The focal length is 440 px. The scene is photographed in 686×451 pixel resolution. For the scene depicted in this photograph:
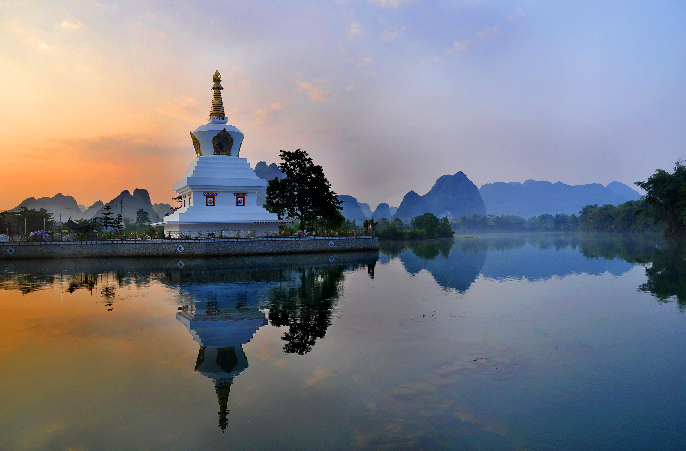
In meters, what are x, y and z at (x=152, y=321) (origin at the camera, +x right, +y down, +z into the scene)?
(-5.11, 2.56, 11.77)

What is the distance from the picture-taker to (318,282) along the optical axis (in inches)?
752

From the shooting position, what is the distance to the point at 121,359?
8570 millimetres

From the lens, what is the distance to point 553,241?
61281 millimetres

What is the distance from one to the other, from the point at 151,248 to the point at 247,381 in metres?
26.9

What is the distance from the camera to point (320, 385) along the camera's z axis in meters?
7.12

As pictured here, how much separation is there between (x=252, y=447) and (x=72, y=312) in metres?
10.3

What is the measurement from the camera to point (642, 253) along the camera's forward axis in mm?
33969

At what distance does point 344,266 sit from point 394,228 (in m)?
42.1

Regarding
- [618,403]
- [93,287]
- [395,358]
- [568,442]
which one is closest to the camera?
[568,442]

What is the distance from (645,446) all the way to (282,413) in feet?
15.0

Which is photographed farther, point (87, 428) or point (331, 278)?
point (331, 278)

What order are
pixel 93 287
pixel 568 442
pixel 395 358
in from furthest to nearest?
pixel 93 287 → pixel 395 358 → pixel 568 442

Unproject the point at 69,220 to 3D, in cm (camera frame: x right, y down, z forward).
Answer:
(-2781, -52, 4462)

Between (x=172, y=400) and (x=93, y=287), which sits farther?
(x=93, y=287)

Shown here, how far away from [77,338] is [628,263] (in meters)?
28.9

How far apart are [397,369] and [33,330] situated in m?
9.17

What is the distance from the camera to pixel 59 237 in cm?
3619

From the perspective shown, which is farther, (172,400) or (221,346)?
(221,346)

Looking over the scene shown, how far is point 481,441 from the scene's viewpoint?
5422 millimetres

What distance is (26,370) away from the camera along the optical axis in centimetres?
798

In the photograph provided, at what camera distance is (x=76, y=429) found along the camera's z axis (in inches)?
229

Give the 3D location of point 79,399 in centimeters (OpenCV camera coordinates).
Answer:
(-406, 267, 677)
